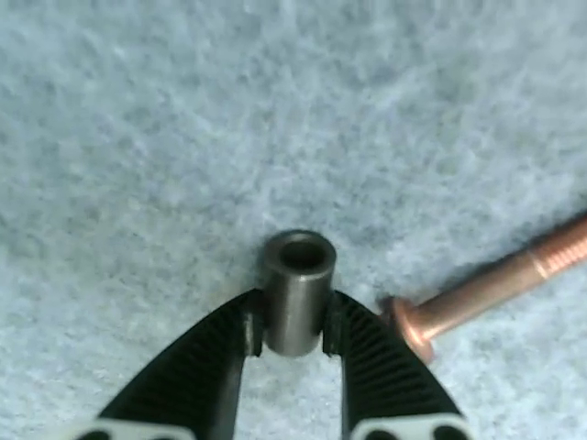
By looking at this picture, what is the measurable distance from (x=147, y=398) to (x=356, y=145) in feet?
0.21

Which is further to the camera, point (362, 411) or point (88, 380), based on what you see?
point (88, 380)

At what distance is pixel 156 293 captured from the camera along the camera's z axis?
12.1cm

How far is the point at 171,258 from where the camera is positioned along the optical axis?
112 millimetres

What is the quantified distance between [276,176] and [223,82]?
0.02 m

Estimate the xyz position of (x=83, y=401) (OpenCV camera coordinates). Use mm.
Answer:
(-87, 71, 163)

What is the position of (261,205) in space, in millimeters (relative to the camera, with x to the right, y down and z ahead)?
(-10, -3, 99)

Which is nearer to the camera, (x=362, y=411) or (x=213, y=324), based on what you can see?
(x=362, y=411)

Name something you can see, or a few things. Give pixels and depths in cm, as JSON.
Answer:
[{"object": "copper bolt", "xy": [499, 282], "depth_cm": 10.7}, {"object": "grey bench", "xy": [138, 137], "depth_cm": 9.0}, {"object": "held sleeve", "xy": [296, 291], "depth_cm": 10.3}]

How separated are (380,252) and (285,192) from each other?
0.096ft

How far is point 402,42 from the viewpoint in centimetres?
7.4

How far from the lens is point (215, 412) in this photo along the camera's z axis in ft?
0.27

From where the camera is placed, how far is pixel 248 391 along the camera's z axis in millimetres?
151

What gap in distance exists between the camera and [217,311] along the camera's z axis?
0.11 metres

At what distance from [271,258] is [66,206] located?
0.05 meters

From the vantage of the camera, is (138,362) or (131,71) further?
(138,362)

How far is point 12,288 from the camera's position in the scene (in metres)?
0.12

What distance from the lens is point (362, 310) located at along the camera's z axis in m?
0.11
